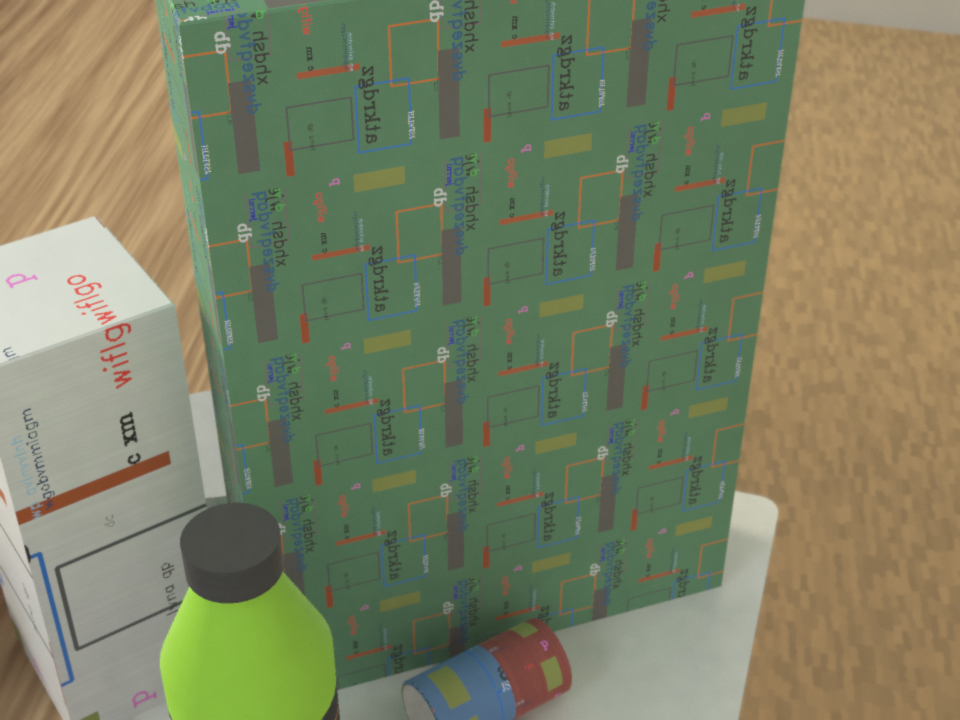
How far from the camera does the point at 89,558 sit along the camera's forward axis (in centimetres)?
53.9

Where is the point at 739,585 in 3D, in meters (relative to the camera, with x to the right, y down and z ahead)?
(0.116, 0.101, 0.655)

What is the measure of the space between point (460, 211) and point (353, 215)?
0.037m

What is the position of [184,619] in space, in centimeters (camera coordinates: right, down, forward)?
(-9.1, 8.0, 45.2)

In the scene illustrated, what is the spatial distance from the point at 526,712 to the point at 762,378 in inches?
62.09

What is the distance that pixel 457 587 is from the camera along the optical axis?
59.5cm

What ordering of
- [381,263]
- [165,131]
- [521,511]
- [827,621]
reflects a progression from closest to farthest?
1. [381,263]
2. [521,511]
3. [165,131]
4. [827,621]

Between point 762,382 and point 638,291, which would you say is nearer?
point 638,291

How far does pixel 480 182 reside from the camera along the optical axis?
1.586 feet

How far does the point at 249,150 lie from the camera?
448 millimetres

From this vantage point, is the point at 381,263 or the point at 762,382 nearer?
the point at 381,263

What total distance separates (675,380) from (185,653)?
0.219m

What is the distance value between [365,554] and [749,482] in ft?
4.687

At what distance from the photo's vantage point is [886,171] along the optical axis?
257.6cm

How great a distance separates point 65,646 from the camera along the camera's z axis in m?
0.555

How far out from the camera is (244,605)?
0.441 metres

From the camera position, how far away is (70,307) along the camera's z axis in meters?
0.499
